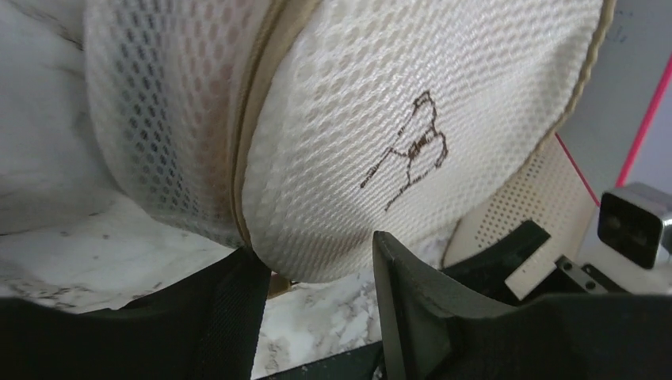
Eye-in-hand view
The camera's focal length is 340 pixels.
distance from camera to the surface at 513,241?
around 26 cm
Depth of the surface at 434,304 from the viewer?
around 7 cm
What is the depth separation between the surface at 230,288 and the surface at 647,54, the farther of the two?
around 25 cm
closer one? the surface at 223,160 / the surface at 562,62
the surface at 223,160
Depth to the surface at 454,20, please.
around 10 cm
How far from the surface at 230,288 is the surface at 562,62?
around 15 cm
